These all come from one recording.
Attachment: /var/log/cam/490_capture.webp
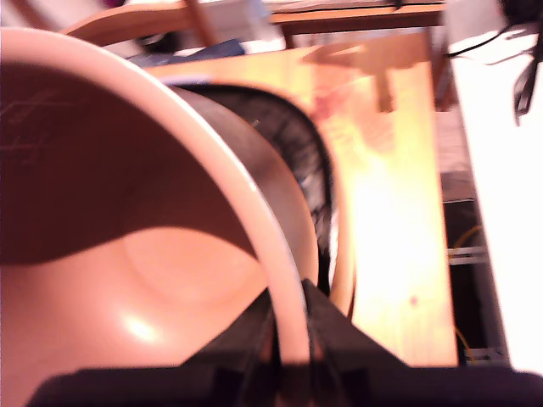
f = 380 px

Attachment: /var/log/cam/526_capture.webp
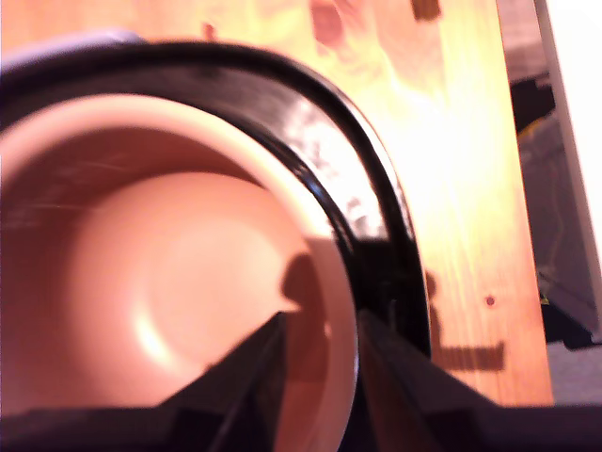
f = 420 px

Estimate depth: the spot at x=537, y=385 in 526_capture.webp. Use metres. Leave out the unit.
0.308
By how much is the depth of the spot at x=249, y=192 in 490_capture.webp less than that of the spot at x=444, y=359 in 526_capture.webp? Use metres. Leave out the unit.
0.225
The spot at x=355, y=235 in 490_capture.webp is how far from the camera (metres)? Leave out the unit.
0.404
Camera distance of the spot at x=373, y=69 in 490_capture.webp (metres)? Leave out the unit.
0.460
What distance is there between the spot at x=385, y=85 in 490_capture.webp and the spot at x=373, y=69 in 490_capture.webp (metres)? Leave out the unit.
0.026
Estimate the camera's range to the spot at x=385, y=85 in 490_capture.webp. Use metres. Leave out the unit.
0.451
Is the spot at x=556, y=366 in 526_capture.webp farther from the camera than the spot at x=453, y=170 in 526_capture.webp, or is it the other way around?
spot at x=556, y=366 in 526_capture.webp
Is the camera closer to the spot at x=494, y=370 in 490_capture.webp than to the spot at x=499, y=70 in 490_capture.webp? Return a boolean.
True
